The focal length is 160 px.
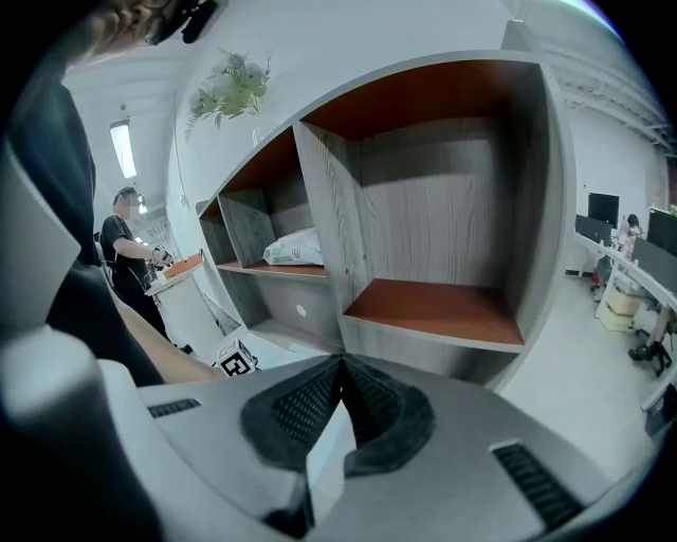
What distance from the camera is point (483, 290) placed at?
21.4 cm

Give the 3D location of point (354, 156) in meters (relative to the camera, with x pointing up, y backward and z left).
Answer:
(0.207, -0.243, -0.024)

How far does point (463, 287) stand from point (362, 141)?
1.014 ft

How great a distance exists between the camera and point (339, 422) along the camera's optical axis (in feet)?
1.040

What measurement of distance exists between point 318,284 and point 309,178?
31.5 centimetres

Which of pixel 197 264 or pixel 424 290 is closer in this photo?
pixel 424 290

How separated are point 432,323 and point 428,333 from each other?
0.065 feet

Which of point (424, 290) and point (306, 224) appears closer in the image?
point (424, 290)

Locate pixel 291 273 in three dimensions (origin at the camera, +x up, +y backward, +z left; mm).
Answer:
(0, -277, 88)

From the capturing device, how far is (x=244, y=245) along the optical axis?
395 millimetres

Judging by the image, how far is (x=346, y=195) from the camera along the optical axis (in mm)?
233

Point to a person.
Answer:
[128, 253]

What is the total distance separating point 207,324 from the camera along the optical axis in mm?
1039

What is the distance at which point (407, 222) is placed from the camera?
0.255 meters

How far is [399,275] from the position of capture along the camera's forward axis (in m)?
0.306

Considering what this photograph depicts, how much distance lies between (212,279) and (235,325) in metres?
0.563

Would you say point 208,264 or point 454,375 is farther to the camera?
point 208,264

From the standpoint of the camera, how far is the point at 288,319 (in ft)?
2.230
